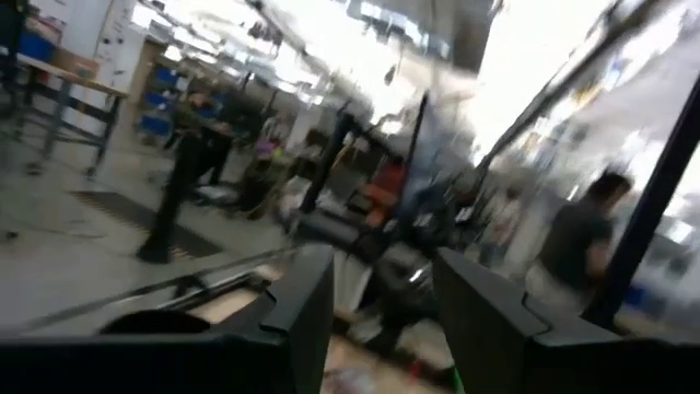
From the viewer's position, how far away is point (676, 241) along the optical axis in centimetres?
253.1

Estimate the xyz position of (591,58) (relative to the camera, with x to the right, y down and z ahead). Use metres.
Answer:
(1.674, -0.997, 2.466)

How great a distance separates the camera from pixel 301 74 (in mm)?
4523

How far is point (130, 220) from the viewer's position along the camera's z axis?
10.335ft

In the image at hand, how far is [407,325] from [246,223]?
392.5 cm

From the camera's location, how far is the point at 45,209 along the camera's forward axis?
2.710 metres

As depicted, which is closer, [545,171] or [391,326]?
[391,326]

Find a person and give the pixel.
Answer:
(574, 246)

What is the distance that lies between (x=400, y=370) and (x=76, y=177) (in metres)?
4.092

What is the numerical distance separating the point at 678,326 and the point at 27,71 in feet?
17.002

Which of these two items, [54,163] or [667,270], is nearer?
[667,270]

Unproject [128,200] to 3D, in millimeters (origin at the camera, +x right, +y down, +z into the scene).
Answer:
(-2275, 5, 3558)

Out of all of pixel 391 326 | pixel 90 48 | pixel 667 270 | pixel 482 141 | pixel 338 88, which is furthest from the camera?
pixel 338 88

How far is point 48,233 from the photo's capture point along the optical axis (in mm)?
2409

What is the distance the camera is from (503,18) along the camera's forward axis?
304.4cm

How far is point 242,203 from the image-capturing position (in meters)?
4.659

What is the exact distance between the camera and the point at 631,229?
0.682m

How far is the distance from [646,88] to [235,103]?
4355mm
